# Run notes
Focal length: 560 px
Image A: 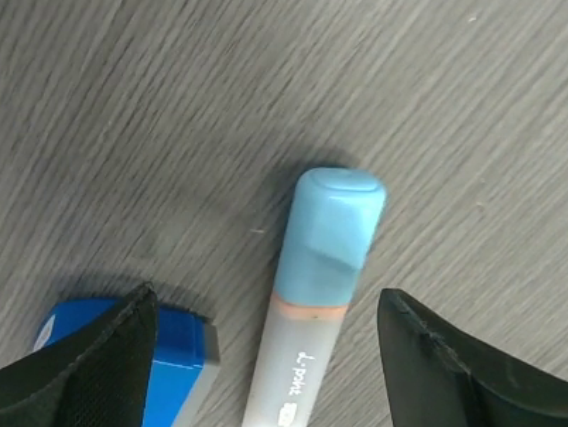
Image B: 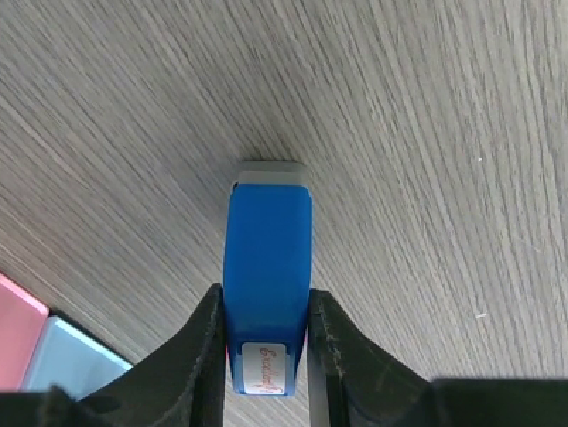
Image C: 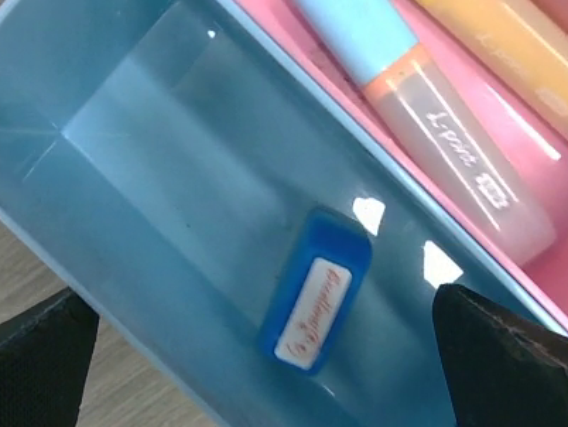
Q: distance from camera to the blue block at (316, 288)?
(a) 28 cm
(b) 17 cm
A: (b)
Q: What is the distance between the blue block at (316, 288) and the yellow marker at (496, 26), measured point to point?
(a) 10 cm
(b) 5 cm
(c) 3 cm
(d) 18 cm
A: (a)
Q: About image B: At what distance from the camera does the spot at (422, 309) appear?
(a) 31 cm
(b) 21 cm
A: (b)
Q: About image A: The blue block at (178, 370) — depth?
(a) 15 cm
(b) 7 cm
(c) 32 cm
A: (a)
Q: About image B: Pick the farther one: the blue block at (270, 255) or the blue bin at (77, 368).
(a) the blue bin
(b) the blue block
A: (a)
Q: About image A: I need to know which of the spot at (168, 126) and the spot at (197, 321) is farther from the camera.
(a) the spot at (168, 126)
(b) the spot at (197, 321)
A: (b)
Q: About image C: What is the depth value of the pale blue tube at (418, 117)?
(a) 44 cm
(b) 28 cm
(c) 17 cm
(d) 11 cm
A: (c)
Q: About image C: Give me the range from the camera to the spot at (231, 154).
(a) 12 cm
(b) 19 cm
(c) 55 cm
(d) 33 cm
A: (b)
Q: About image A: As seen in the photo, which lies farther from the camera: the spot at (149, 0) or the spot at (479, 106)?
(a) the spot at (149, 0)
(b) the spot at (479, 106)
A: (b)
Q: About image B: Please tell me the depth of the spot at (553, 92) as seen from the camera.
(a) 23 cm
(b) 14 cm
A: (b)
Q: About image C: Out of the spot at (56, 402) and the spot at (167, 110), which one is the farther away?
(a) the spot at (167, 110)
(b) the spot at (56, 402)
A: (a)
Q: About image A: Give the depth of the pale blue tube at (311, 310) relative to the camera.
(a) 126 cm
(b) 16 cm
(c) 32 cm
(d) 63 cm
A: (b)
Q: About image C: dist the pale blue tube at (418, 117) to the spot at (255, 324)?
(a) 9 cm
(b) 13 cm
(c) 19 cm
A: (a)
